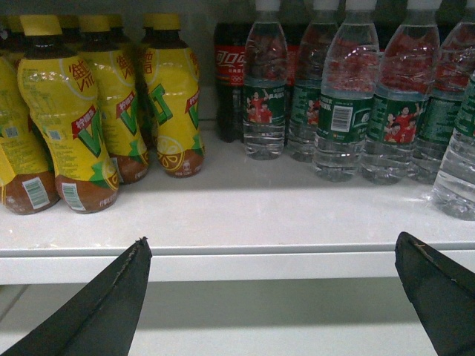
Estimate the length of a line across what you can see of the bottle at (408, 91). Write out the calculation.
True span ≈ 5.8 cm
Edge pixels: (376, 85), (427, 95)
Span in the image = √((427 - 376)² + (95 - 85)²) = 52 px
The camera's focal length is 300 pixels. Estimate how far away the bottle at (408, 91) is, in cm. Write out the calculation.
Depth = focal length × true span / span in the image = 300 × 5.8 / 52 = 33.5 cm
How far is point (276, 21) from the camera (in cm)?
39.1
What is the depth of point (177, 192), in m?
0.39
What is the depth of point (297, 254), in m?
0.30
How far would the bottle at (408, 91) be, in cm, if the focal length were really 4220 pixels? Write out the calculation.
Depth = focal length × true span / span in the image = 4220 × 5.8 / 52 = 470.7 cm
